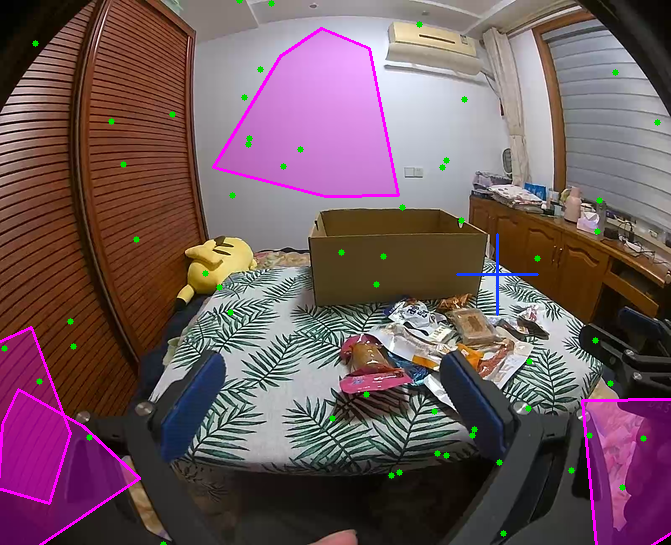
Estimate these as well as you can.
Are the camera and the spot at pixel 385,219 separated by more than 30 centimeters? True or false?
True
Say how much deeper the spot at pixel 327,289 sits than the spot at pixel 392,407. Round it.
Approximately 19 centimeters
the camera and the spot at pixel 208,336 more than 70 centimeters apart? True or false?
False
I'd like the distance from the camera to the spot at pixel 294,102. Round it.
Approximately 173 centimeters
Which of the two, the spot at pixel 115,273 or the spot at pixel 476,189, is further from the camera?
The spot at pixel 476,189
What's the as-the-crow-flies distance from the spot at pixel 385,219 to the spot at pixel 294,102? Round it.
Approximately 177 centimeters
